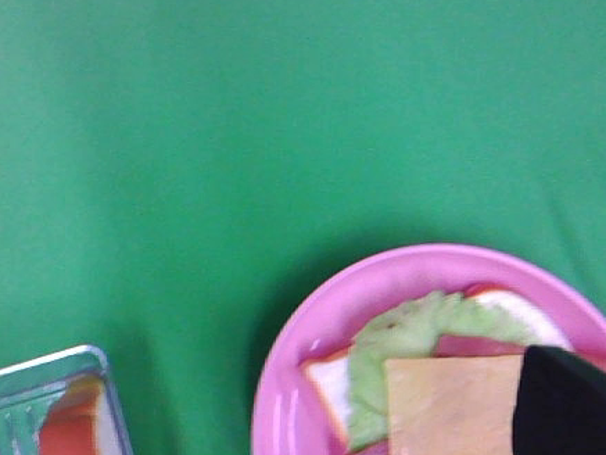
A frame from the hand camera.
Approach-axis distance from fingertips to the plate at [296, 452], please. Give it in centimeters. 18.9 centimeters.
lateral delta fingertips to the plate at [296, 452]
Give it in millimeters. 32 millimeters to the right, roughly.
